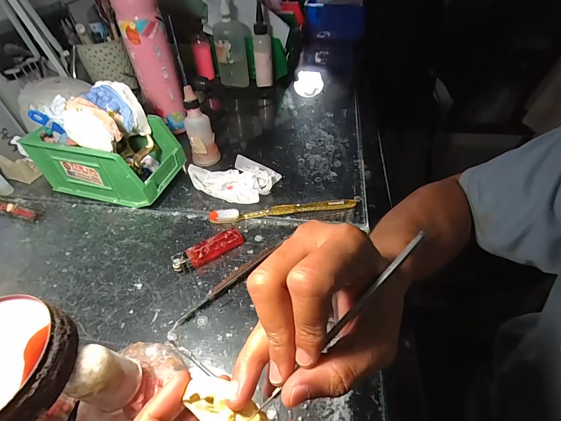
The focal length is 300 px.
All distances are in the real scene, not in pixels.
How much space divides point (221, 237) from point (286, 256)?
0.680 feet

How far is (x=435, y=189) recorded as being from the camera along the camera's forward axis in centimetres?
35.8

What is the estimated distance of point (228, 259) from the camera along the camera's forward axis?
1.152ft

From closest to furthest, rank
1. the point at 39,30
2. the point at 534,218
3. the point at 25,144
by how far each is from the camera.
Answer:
the point at 534,218 → the point at 25,144 → the point at 39,30

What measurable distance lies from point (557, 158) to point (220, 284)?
341 millimetres

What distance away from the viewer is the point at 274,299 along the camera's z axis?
0.155m

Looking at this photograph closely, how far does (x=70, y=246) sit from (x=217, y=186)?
0.194 meters

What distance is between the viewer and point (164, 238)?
0.374m

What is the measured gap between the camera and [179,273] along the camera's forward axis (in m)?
0.339

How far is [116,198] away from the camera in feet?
1.368

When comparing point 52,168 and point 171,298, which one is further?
point 52,168

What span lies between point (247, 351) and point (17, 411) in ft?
0.338

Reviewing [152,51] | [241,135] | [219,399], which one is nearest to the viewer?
[219,399]

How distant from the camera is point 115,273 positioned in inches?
13.47

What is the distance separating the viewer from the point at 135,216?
40.0 centimetres

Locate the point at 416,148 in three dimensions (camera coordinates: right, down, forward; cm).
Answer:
(68.2, -31.3, 151.6)

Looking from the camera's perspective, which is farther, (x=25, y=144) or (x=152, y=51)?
(x=152, y=51)

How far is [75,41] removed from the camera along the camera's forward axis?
0.551 m

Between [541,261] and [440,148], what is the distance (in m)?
1.443

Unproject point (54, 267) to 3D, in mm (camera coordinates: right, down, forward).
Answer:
(-262, 65, 349)

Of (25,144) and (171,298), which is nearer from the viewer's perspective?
(171,298)

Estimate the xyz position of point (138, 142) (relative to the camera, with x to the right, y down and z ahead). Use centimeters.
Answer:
(-21.0, -10.0, 44.6)

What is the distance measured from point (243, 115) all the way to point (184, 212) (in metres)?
0.369
